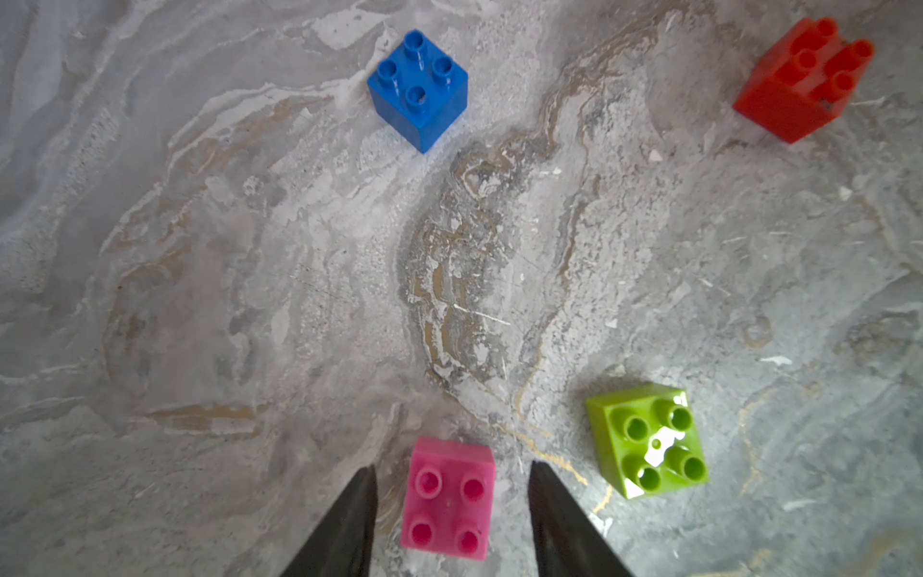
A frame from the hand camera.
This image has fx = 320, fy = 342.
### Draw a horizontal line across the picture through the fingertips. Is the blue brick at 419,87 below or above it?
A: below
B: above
B

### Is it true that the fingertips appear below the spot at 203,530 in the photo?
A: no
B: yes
A

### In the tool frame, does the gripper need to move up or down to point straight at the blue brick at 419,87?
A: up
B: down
A

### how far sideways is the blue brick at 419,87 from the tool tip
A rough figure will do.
left by 14 mm

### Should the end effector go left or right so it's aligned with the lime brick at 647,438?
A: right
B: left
A

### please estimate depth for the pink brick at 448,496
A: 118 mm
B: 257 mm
A

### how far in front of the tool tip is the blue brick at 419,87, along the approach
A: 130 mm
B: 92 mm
B

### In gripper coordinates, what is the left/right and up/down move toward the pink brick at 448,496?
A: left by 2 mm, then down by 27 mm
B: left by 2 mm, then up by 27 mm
A

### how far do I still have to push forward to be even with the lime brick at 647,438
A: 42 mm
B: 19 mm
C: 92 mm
B

